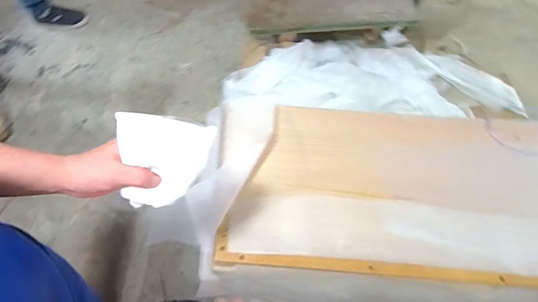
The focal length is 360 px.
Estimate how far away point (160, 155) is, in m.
0.42
